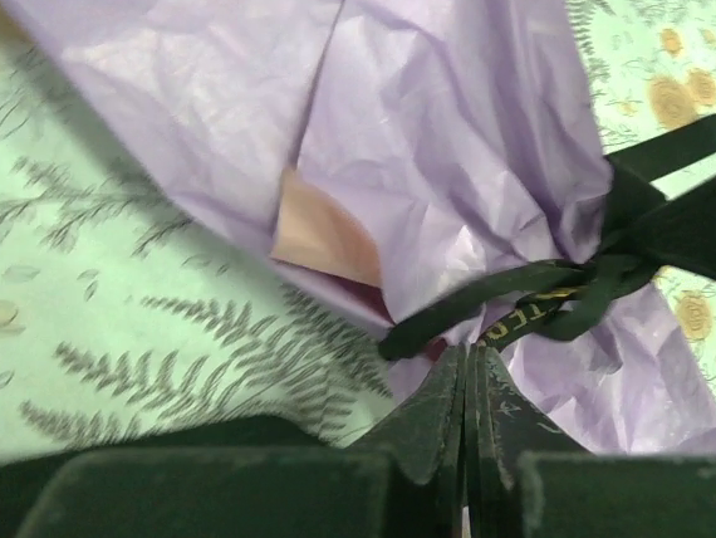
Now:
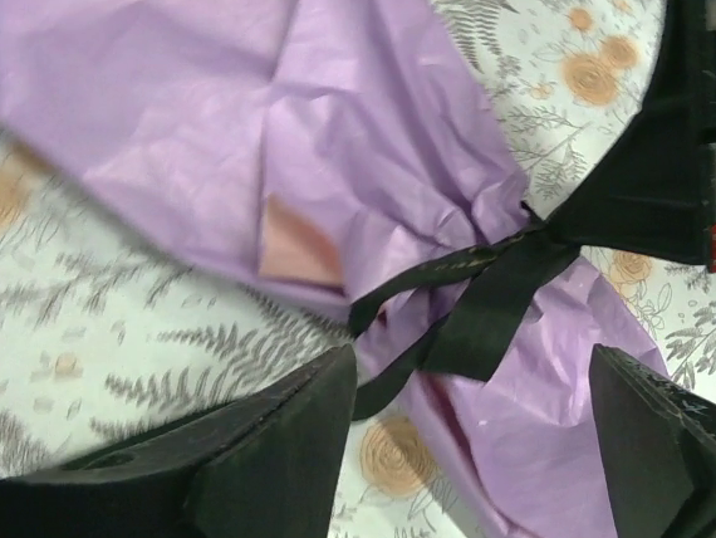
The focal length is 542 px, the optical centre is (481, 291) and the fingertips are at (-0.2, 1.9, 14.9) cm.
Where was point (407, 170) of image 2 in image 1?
[492, 151]
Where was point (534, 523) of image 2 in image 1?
out of view
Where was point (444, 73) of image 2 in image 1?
[554, 48]
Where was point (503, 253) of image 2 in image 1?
[592, 278]
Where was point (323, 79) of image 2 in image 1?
[407, 12]
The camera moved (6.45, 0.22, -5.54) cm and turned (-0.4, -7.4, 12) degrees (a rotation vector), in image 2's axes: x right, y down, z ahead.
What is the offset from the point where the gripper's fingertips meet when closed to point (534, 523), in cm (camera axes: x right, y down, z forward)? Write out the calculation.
Same point in image 1: out of view, so can't triangulate
Estimated depth ≈ 25.2 cm
Right of the camera = (x - centre x) · depth / focal length = (534 - 481) · 25.2 / 542 = 2.5 cm
Down from the camera = (y - centre y) · depth / focal length = (523 - 291) · 25.2 / 542 = 10.8 cm
Offset = (right, down, depth) - fingertips = (2.5, 10.8, 25.2) - (-0.2, 1.9, 14.9) = (2.7, 8.9, 10.3) cm
Between the fingers? no
